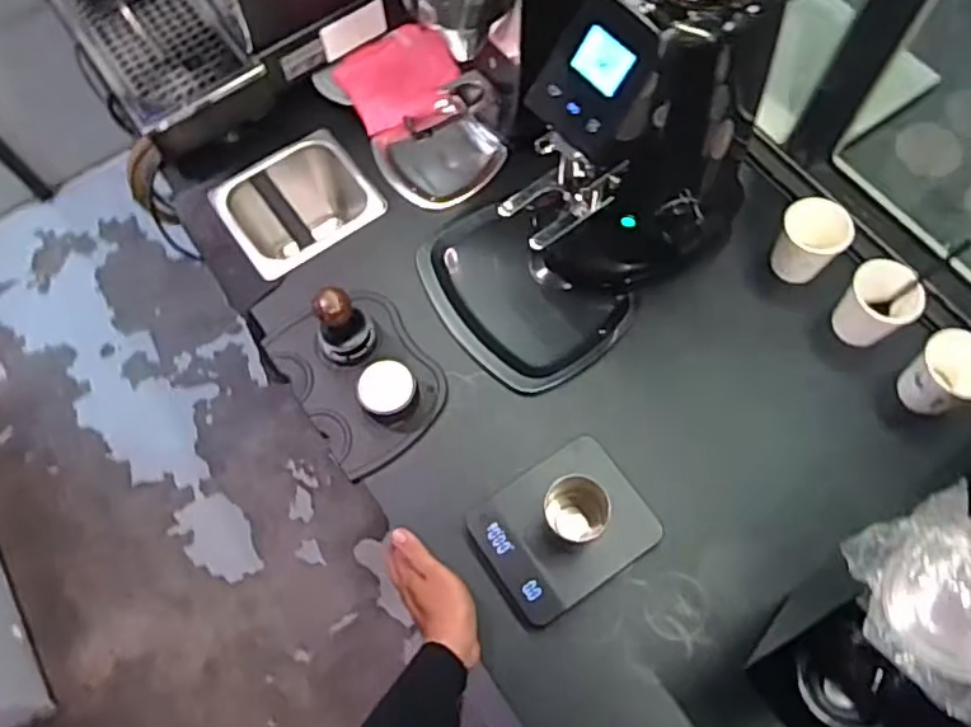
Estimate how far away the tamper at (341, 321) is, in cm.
76.4
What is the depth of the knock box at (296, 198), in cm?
94.8
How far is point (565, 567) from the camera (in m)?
0.695
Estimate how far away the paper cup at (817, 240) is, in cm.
79.1
